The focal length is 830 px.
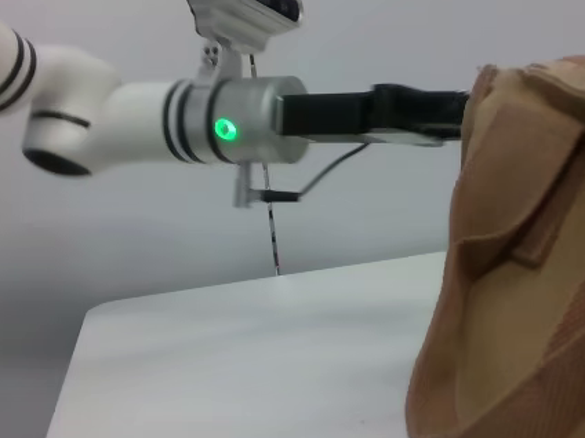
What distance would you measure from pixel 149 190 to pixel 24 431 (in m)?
0.286

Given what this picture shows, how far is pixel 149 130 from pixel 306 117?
0.419 feet

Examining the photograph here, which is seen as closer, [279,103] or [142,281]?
[279,103]

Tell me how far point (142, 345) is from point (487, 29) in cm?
47.3

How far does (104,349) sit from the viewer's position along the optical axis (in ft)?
2.335

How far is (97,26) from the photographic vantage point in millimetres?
824

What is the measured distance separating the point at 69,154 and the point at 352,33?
0.351m

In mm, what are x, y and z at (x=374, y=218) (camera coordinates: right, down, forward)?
(88, -1, 892)

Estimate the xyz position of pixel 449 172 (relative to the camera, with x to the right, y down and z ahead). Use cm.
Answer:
(16.8, -5.0, 88.9)

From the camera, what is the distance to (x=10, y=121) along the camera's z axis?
825 mm

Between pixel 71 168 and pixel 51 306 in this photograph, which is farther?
pixel 51 306

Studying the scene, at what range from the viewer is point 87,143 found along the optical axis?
0.624 m

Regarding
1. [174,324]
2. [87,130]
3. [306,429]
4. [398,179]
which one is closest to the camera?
[306,429]

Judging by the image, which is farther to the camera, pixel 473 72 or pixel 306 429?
pixel 473 72

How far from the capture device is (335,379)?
0.595 metres

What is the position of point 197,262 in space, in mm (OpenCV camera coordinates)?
(-98, 45, 873)

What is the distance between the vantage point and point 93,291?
2.846ft

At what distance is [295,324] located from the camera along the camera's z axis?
71.6 centimetres

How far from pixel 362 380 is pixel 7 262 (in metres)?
0.430

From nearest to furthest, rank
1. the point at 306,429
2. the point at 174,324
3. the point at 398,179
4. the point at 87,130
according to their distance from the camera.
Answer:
1. the point at 306,429
2. the point at 87,130
3. the point at 174,324
4. the point at 398,179

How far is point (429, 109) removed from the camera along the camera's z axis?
0.497m

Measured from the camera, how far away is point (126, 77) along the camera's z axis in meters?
0.837

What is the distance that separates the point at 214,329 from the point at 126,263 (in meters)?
0.181
